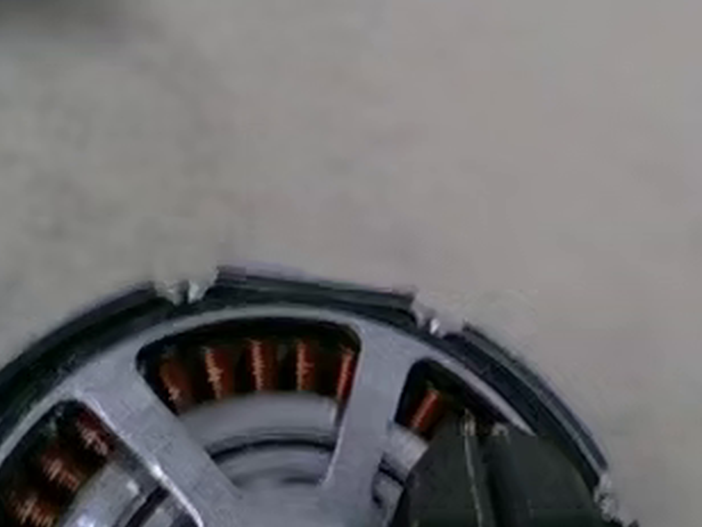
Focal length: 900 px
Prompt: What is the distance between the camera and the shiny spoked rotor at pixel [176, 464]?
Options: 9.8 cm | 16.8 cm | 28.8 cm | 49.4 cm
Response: 9.8 cm

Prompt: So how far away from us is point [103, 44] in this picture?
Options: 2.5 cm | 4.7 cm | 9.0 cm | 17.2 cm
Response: 17.2 cm

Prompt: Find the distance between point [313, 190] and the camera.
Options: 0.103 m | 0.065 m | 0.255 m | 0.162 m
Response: 0.162 m

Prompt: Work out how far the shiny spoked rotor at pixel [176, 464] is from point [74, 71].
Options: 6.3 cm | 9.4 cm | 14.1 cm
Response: 9.4 cm

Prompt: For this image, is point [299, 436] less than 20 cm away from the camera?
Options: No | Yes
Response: Yes

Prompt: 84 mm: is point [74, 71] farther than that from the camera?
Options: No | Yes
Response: Yes

